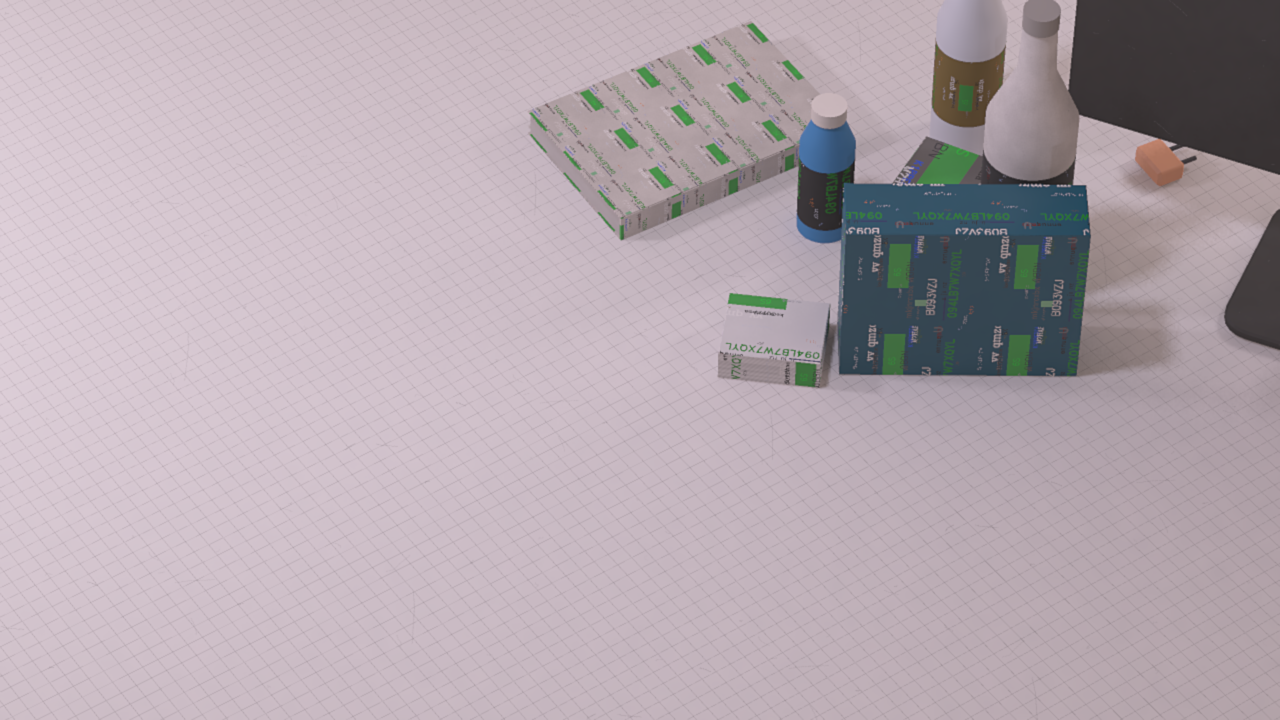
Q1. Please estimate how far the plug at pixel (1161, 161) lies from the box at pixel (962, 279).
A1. 1.1 ft.

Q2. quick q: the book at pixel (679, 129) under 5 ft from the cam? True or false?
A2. False.

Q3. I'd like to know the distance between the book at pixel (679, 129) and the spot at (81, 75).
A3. 1.8 ft.

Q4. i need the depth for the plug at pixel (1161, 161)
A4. 12.8 ft.

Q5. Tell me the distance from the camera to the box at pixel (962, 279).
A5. 12.0 ft.

